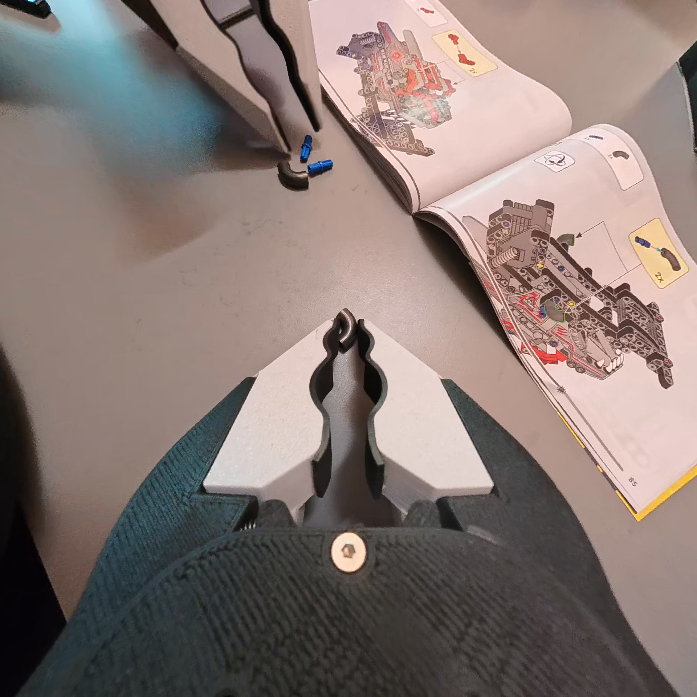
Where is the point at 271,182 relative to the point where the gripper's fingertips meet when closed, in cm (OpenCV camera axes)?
(-4.7, -8.8, 2.6)

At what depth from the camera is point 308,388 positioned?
90 millimetres

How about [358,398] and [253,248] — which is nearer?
[358,398]

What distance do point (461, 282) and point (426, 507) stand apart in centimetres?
13.6

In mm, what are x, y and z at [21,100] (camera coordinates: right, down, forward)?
(-210, -160, 188)

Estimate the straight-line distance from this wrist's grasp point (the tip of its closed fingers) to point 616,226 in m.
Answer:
0.16

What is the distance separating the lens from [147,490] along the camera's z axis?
6.3cm

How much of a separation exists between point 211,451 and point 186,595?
30 millimetres

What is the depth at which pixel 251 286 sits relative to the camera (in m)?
0.16

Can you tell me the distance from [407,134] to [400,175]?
0.04 meters

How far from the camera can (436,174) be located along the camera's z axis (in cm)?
17.2

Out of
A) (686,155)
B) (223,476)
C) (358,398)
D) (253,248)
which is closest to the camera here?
(223,476)

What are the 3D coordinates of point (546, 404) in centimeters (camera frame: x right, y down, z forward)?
(10.1, 2.8, 14.9)

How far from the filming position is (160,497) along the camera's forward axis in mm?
61

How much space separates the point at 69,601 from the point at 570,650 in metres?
0.17

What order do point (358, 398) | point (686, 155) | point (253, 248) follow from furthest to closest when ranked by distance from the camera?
point (686, 155) > point (253, 248) > point (358, 398)

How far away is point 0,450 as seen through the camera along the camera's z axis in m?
0.13

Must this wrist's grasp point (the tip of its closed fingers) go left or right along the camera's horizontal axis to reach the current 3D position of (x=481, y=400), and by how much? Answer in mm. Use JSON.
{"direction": "right", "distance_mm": 68}

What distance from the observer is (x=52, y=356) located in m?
0.14

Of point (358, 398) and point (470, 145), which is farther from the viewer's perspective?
point (470, 145)

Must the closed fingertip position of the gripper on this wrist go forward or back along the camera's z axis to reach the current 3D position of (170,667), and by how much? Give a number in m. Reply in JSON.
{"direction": "back", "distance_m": 0.114}

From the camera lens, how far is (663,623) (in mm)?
124

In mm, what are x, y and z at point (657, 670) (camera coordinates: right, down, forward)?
(44, 46, 41)

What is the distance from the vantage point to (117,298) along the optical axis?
15.5 centimetres

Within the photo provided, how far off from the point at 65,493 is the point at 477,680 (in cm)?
17.0

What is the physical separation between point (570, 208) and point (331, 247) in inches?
5.25

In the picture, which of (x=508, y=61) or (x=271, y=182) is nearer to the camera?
(x=271, y=182)
